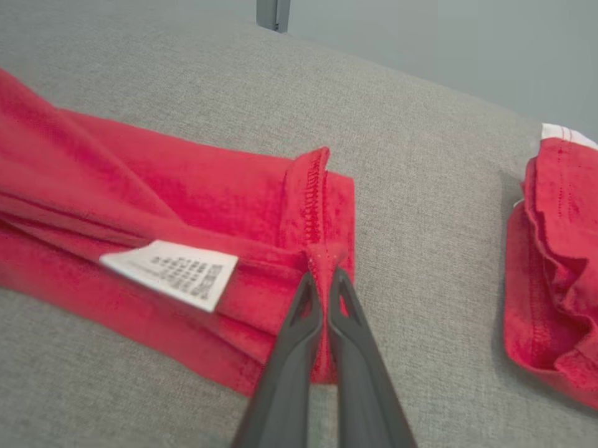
closer to camera: the spot at pixel (169,65) or the spot at pixel (465,252)?
spot at pixel (465,252)

If I'm looking through this camera, how far away is the spot at pixel (169,172), in centimeters? Digits only.
14.4

What's the distance from my viewpoint to the spot at pixel (85,414), in centimeters? Digits only.
9.7

Compare the depth of the spot at pixel (175,359) and the spot at pixel (500,17); which is closer to the camera?
spot at pixel (175,359)

